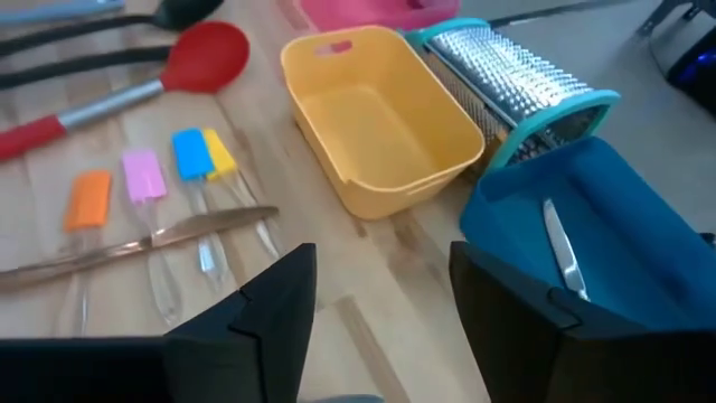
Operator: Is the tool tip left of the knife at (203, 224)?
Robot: no
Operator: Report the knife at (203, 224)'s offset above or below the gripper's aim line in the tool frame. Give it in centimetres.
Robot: down by 8.5 centimetres
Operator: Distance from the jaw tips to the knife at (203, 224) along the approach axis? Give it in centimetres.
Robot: 21.2 centimetres
